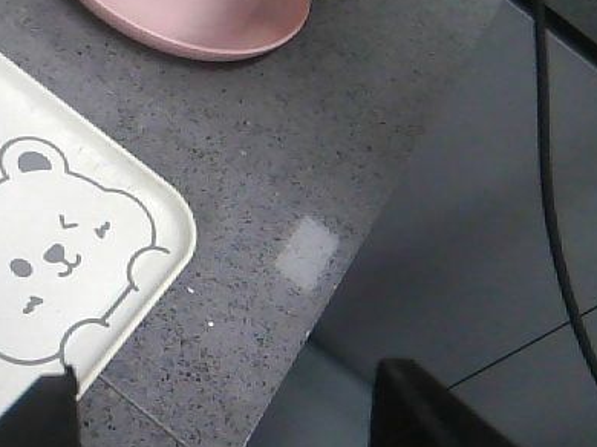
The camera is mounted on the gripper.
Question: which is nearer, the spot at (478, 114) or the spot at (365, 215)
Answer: the spot at (365, 215)

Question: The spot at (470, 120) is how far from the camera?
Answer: 956 mm

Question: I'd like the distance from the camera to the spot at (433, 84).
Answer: 586 mm

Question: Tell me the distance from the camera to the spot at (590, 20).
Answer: 816 mm

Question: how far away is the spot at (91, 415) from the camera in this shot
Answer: 323 mm

